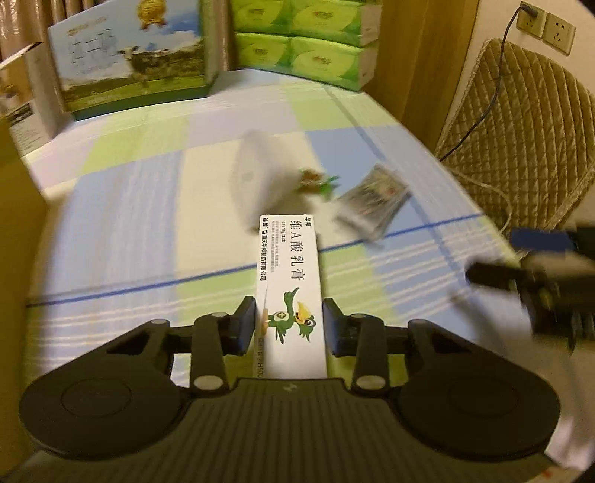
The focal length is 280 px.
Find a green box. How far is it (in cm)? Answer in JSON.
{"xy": [337, 20], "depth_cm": 32.9}
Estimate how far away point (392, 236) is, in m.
0.226
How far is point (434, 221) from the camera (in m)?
0.239
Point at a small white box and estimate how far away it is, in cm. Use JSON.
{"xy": [290, 331], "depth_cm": 13.0}
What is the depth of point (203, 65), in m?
0.347
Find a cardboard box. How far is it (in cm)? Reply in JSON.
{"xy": [122, 54], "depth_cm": 29.9}
